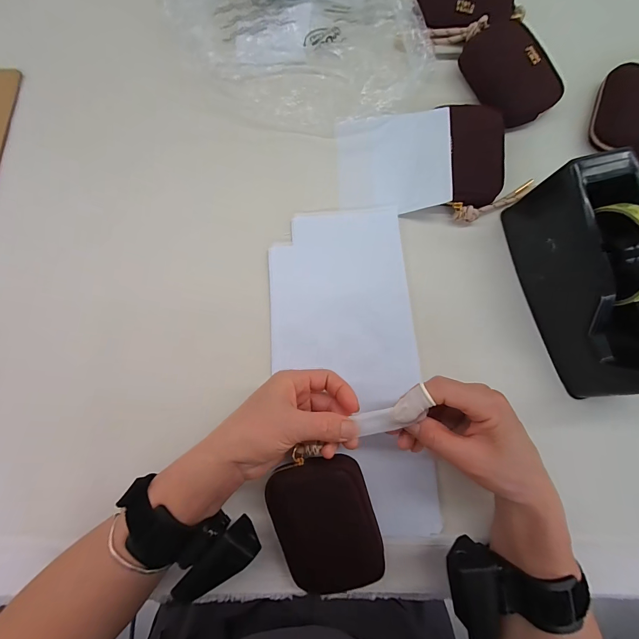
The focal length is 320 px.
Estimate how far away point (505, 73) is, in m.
0.350
